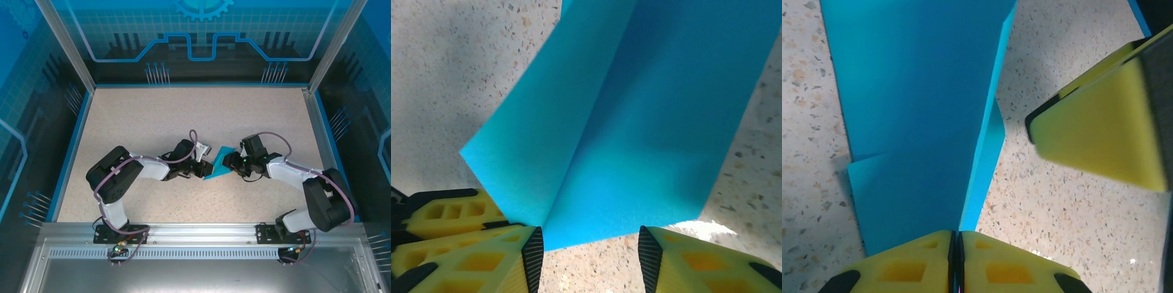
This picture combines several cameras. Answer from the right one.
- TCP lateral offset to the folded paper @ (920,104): left: 2 centimetres
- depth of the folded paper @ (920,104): 12 centimetres
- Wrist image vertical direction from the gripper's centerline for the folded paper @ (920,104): up
